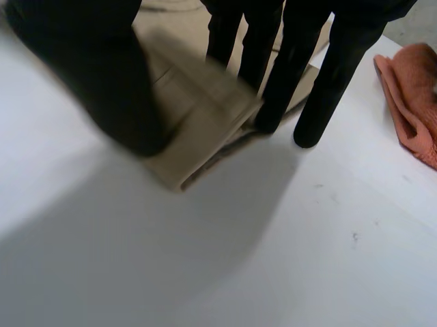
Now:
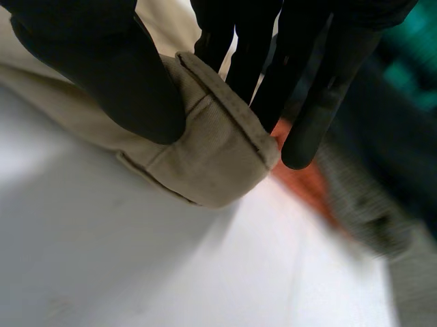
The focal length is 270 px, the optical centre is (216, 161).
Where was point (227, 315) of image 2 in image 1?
out of view
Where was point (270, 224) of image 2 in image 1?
out of view
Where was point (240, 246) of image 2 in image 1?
out of view
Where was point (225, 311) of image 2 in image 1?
out of view
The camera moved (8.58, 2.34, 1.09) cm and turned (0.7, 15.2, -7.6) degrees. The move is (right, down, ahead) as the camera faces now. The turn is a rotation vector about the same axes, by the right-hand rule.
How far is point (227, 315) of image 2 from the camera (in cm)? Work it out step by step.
In image 1: out of view, so can't triangulate
Depth ≈ 16.4 cm
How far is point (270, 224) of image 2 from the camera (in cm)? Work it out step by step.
In image 1: out of view, so can't triangulate
Depth ≈ 23.2 cm
